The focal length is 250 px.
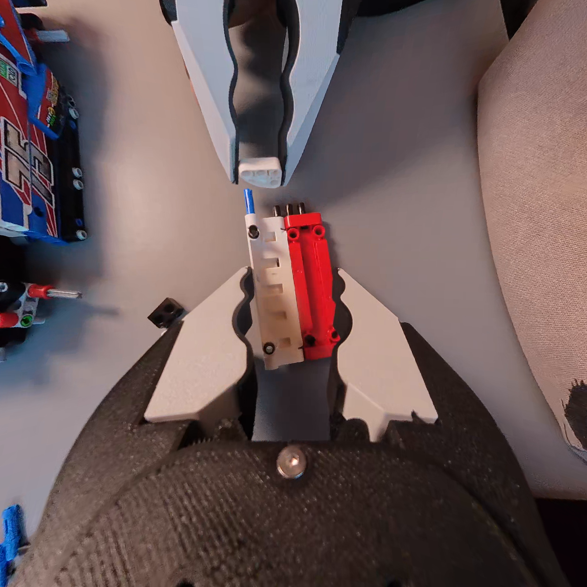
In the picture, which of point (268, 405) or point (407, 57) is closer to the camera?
point (268, 405)

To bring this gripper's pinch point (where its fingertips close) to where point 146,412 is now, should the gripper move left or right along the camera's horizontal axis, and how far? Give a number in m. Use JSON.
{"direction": "left", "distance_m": 0.037}

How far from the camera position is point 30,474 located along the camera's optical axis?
135 mm

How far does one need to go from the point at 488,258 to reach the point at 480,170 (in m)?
0.063

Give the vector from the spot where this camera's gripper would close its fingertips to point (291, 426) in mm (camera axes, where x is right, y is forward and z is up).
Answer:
(-1, -5, -94)

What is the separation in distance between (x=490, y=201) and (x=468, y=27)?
0.455 feet

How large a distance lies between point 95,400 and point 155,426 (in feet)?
0.389

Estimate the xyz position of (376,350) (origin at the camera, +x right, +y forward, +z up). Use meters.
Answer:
(0.027, 0.081, -0.019)

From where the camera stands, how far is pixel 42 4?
0.154 meters

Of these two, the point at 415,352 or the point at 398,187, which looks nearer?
the point at 415,352

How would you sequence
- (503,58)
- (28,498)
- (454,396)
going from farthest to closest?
(503,58), (28,498), (454,396)

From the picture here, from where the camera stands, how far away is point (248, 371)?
2.89 inches

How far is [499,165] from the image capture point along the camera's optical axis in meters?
0.164

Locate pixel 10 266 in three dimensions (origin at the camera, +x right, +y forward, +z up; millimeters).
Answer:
(-158, 138, 15)

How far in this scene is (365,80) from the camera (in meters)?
0.176

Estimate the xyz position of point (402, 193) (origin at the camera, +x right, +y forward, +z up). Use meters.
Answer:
(0.075, 0.169, 0.069)

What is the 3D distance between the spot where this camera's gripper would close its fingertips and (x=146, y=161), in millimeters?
119

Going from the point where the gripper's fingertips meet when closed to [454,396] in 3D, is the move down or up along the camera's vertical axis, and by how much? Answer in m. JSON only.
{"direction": "down", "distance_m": 0.042}

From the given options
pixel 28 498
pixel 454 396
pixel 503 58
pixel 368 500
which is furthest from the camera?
pixel 503 58

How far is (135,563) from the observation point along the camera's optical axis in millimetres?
38

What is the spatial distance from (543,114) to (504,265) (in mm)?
87

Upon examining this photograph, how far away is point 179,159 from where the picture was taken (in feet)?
0.530

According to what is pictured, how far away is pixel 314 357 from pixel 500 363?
122 millimetres

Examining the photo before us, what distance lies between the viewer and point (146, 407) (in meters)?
0.064

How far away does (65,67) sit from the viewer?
0.535 ft
